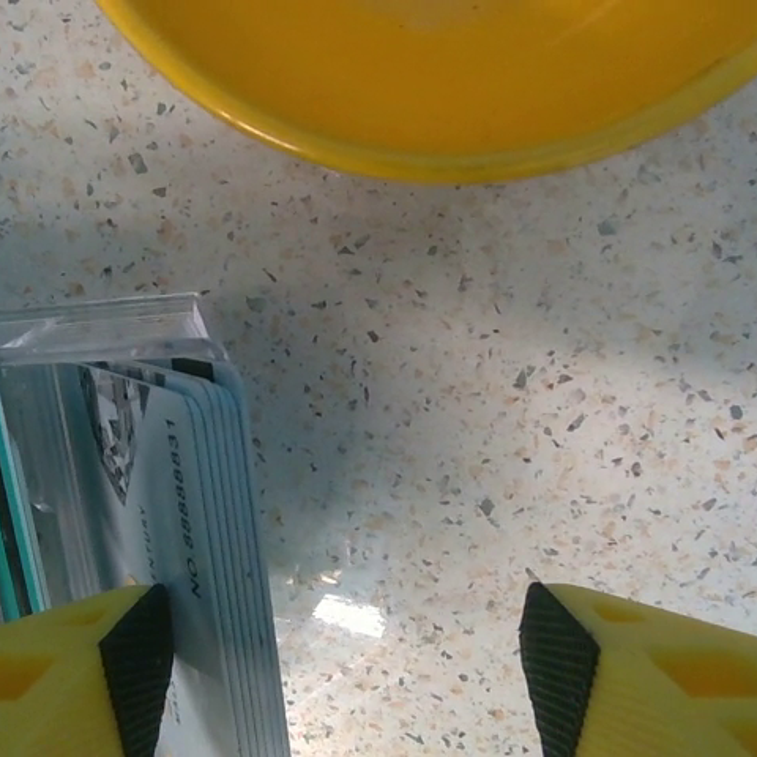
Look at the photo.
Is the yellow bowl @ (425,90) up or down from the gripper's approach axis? up
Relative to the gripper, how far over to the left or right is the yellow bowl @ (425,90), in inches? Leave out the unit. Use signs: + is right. +0.5
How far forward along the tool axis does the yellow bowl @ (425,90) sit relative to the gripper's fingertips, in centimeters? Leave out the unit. 4.8
